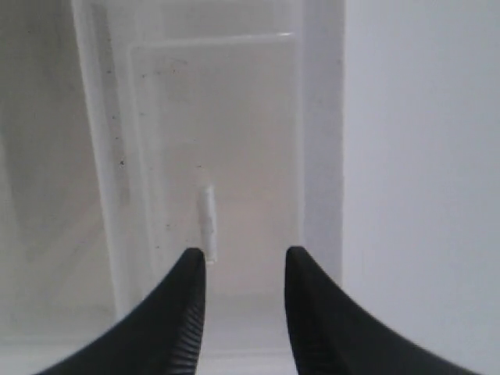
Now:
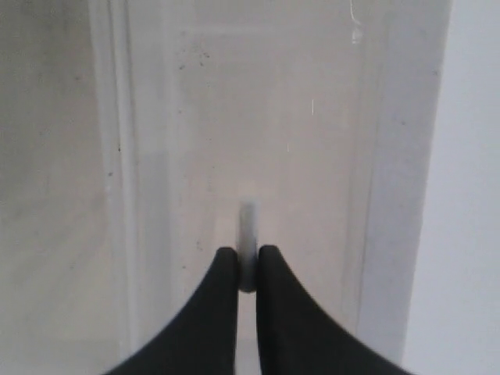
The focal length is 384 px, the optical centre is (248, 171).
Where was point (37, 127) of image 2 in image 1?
[39, 130]
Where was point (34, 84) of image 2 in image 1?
[35, 93]
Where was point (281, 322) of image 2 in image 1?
on the gripper
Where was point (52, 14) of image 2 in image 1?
[49, 33]
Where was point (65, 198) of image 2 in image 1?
[66, 190]
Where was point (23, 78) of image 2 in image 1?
[26, 88]
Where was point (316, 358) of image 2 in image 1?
on the gripper
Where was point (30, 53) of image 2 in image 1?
[30, 67]
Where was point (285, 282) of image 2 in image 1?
on the gripper
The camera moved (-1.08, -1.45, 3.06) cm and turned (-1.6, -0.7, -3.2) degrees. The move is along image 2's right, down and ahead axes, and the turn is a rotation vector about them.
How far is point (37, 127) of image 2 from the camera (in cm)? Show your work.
Match in image 1: (39, 130)
Lens distortion: small
Corrected for the turn = (39, 130) rotated by (1.6, 0.7, 3.2) degrees = (47, 108)
Shift in y = 108 − 127 = -19 px
Pixels from centre = 108 − 171 = -63 px
Depth = (focal length × move down − pixels from centre × move ahead) / shift = (384 × (-1.45) − (-63) × 3.06) / (-19) = (-556.8 − (-192.78)) / (-19) = -364.02 / (-19) = 19.2 cm
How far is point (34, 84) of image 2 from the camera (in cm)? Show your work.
Match in image 1: (35, 93)
Lens distortion: small
Corrected for the turn = (35, 93) rotated by (1.6, 0.7, 3.2) degrees = (45, 71)
Shift in y = 71 − 84 = -13 px
Pixels from centre = 71 − 171 = -100 px
Depth = (focal length × move down − pixels from centre × move ahead) / shift = (384 × (-1.45) − (-100) × 3.06) / (-13) = (-556.8 − (-306)) / (-13) = -250.8 / (-13) = 19.3 cm
